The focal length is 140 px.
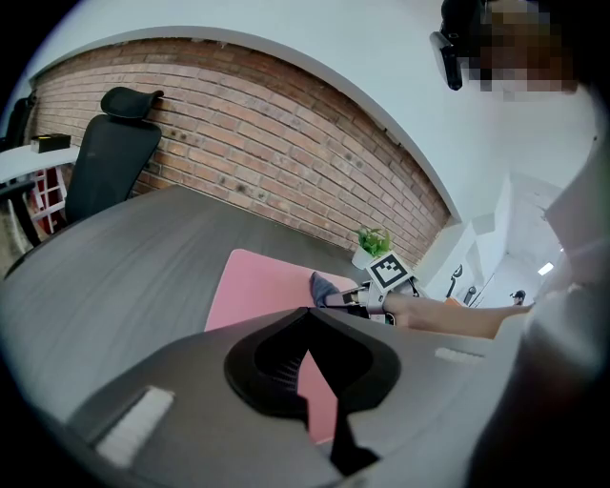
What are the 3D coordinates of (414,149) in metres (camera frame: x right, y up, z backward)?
(0.545, 0.462, -0.554)

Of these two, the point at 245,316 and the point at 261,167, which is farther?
the point at 261,167

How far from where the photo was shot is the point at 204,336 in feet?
0.187

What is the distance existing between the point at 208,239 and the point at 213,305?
0.202 m

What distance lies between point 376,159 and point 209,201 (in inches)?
32.78

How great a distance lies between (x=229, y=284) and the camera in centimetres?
25.9

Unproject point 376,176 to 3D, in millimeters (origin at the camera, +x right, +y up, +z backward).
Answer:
(383, 346, -700)

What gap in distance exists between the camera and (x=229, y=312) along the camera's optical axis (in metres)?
0.211

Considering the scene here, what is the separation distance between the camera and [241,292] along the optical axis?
0.854 ft

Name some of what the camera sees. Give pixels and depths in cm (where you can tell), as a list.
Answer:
- brick wall (277, 153): 56.6 cm
- cloth (319, 285): 36.0 cm
- black office chair (111, 157)

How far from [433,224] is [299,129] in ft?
4.003

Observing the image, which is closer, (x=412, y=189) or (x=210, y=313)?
(x=210, y=313)

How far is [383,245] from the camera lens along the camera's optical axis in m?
0.648

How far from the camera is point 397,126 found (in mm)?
474

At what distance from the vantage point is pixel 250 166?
1.854 feet

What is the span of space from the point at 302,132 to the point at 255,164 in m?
0.250

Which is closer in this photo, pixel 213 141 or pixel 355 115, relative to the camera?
pixel 213 141

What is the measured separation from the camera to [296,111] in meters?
0.496
